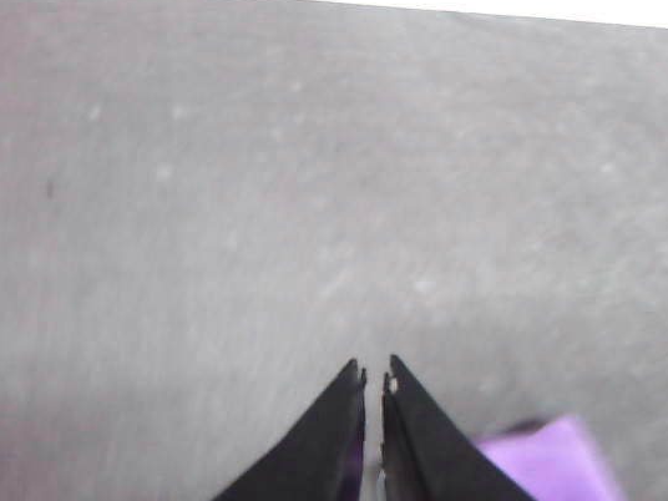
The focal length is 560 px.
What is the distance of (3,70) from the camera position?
1.600ft

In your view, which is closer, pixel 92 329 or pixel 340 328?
pixel 92 329

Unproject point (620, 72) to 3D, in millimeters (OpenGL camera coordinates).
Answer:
(373, 232, -716)

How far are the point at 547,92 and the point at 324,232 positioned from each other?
367mm

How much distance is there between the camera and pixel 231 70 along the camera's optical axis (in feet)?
1.809

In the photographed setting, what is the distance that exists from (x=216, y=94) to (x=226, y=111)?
2.5cm

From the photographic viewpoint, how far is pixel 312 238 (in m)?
0.441

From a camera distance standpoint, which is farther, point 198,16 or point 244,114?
point 198,16

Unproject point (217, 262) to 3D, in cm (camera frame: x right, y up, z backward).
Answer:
(-8.3, -0.8, -41.0)

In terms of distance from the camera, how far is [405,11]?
0.696 m

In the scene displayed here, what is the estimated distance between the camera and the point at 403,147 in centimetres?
53.2

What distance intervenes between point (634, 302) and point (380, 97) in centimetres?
30.6

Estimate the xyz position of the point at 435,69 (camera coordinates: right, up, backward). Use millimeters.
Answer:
(114, 204, -629)

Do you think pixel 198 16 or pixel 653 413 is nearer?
pixel 653 413

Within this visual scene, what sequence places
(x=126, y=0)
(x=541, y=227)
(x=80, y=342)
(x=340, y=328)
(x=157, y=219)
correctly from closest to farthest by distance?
1. (x=80, y=342)
2. (x=340, y=328)
3. (x=157, y=219)
4. (x=541, y=227)
5. (x=126, y=0)

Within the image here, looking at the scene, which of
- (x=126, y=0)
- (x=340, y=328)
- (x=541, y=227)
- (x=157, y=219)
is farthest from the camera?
(x=126, y=0)

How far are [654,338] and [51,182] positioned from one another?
477 millimetres

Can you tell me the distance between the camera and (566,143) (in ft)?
1.934

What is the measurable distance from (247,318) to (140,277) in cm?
7.7

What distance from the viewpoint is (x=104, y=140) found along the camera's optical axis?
461 mm

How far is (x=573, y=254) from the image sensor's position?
486 mm

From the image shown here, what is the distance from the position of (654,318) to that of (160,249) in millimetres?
395

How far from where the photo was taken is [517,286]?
1.480 feet
